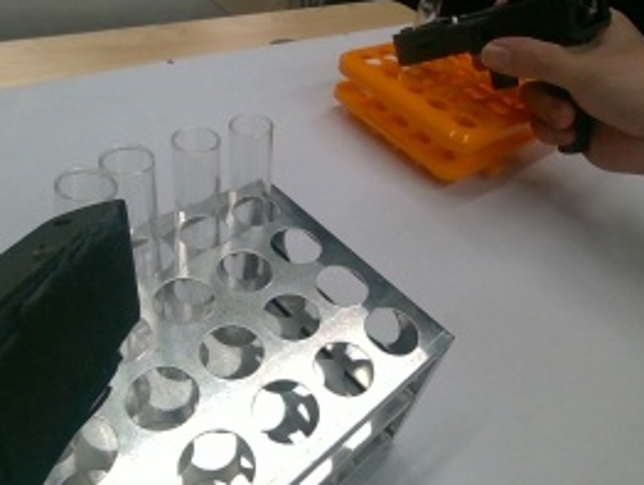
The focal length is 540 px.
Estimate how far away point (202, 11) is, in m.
2.138
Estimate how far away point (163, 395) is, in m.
0.142
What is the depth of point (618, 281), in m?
0.344
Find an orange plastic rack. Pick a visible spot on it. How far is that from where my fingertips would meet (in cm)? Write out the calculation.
Where the fingertips would meet: pixel (388, 219), depth ≈ 11.2 cm
Orange plastic rack: pixel (431, 104), depth ≈ 37.4 cm
Forward = object depth − fingertip depth = 37.4 − 11.2 = 26.2 cm
Right of the fingertips ≈ 5.3 cm
Down from the fingertips ≈ -7.5 cm
Straight-line distance = √(forward² + right² + down²) = √(26.2² + 5.3² + (-7.5)²) = 27.8 cm
